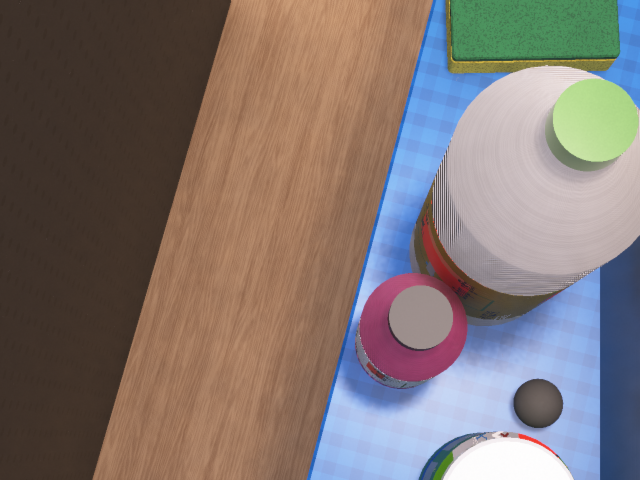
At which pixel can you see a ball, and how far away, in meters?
(538, 403), 0.700 meters

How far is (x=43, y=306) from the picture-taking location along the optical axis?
1098 millimetres

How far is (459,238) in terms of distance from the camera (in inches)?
21.16

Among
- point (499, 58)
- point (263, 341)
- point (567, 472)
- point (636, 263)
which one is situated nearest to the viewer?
point (567, 472)

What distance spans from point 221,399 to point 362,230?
11.16 inches

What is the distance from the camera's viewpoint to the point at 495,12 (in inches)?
28.89

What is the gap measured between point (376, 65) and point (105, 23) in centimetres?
65.1

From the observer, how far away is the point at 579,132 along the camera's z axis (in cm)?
43.4

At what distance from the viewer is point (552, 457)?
24.17 inches

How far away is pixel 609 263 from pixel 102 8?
0.515 meters

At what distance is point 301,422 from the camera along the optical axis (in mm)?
1578

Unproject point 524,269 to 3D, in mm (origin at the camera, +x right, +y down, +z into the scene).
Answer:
(83, 12, 507)

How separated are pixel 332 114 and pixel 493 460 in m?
1.067

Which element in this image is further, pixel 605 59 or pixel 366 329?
pixel 605 59

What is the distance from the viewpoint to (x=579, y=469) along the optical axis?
2.368 feet

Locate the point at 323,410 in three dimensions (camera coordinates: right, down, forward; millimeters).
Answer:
(4, 217, 1580)

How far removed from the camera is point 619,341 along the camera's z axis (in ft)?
2.246

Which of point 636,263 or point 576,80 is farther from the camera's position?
point 636,263
